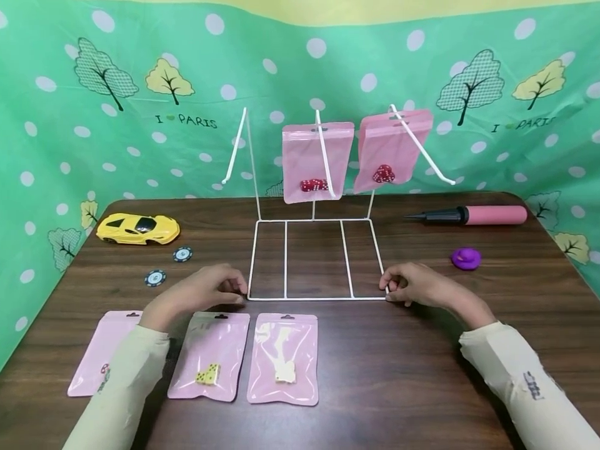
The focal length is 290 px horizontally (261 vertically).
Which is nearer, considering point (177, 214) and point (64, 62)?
point (64, 62)

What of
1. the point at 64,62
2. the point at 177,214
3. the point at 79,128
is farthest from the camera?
the point at 177,214

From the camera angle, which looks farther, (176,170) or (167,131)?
(176,170)

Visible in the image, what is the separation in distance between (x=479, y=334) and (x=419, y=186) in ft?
1.333

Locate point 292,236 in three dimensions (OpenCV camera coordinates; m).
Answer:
(-0.017, 0.028, 0.632)

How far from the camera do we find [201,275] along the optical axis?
1.417ft

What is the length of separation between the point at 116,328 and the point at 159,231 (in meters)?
0.226

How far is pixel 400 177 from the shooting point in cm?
51.2

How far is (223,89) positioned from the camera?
0.479m

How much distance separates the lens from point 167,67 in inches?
17.66

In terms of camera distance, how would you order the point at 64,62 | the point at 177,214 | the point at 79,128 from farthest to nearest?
the point at 177,214 → the point at 79,128 → the point at 64,62

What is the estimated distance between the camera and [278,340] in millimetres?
466

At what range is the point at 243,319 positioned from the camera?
1.653ft

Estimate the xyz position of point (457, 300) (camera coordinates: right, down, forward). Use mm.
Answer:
(218, 116, 412)

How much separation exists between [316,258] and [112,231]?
441 millimetres

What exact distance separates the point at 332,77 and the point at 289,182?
18.1 cm

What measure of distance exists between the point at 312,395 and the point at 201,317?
230 mm

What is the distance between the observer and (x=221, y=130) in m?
0.542

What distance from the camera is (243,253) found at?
60.2 centimetres

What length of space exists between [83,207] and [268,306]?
482 mm

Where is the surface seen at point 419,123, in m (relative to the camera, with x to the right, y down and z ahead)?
(0.170, -0.162, 0.423)

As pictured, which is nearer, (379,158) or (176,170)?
(379,158)

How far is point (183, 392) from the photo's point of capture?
0.420m
